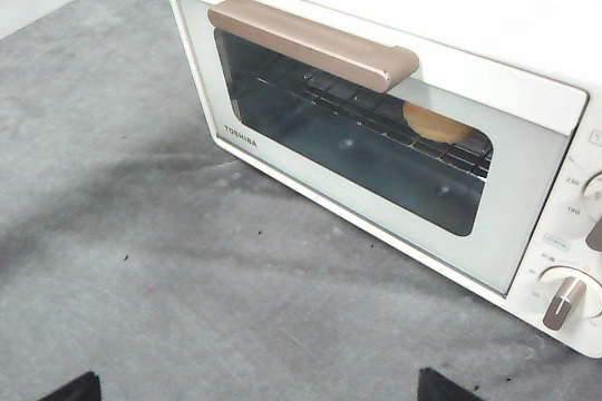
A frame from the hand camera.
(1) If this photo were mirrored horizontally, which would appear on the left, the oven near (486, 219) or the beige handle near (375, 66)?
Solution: the oven
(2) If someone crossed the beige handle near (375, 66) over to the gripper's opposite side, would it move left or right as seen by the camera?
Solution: left
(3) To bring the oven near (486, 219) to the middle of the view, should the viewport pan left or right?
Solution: right
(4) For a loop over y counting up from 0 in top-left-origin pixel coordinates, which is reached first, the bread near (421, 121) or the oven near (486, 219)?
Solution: the bread
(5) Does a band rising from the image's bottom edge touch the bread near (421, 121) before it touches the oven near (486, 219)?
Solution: no
